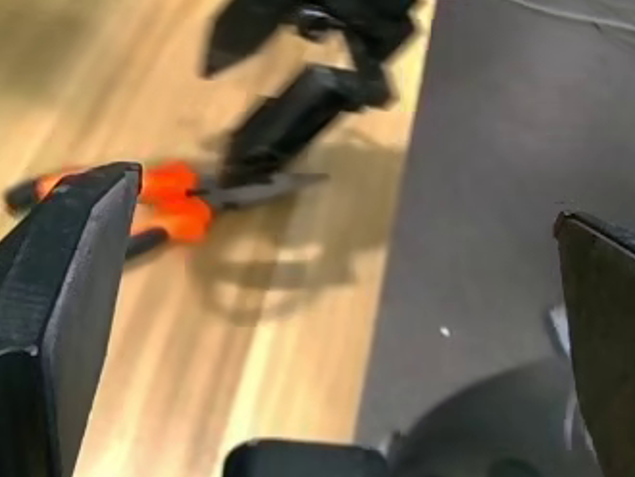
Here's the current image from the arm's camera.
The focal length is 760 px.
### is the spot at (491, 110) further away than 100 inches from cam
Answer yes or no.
no

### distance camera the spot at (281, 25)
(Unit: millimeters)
Looks like 313 millimeters.

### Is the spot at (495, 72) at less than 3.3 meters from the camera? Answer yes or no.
yes

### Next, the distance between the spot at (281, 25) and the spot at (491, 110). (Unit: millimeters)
It's about 1192 millimeters.

